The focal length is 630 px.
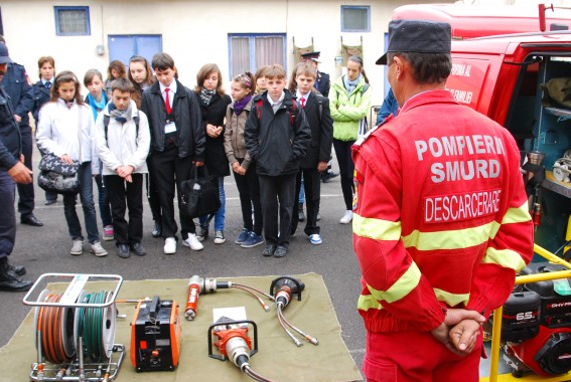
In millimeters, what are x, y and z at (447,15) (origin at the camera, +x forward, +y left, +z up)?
(6138, -1583, 1714)

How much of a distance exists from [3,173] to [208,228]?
2.61 metres

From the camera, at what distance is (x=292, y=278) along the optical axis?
18.0ft

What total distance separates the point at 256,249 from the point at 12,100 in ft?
13.5

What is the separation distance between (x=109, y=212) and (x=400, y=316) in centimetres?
578

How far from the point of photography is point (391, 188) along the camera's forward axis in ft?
6.96

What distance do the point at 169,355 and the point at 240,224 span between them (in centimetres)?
368

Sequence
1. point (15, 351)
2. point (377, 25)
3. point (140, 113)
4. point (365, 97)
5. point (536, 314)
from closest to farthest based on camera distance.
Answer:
point (536, 314) < point (15, 351) < point (140, 113) < point (365, 97) < point (377, 25)

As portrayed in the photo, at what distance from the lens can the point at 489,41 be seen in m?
4.13

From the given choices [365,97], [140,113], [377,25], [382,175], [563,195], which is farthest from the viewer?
[377,25]

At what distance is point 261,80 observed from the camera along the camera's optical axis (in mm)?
6450

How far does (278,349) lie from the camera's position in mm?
4666

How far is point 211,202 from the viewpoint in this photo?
6.79m

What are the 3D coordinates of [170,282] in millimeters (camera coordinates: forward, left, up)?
(6028, 1078, -870)

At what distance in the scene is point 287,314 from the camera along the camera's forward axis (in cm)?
526

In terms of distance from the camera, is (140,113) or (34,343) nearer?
(34,343)

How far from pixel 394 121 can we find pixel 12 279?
4.78 metres

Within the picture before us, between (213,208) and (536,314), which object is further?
(213,208)

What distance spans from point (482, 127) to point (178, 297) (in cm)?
396

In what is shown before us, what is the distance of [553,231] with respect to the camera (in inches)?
169

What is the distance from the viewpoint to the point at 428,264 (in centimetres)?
227

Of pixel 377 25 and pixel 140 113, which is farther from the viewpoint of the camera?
pixel 377 25

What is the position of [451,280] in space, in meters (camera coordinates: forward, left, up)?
(2.28, -0.61, -0.33)
